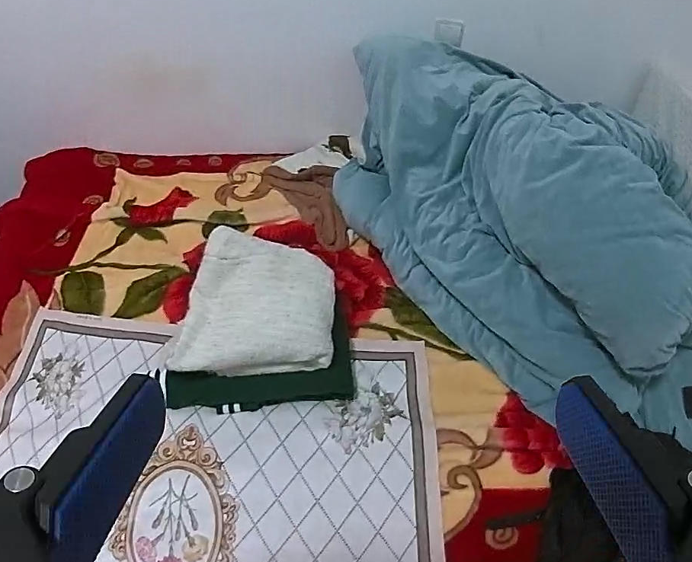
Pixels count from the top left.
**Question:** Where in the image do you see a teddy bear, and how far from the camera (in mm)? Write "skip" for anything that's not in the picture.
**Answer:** skip

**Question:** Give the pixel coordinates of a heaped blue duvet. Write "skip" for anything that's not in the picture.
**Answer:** (515, 222)

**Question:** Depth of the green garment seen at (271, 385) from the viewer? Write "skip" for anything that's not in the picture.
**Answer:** 810 mm

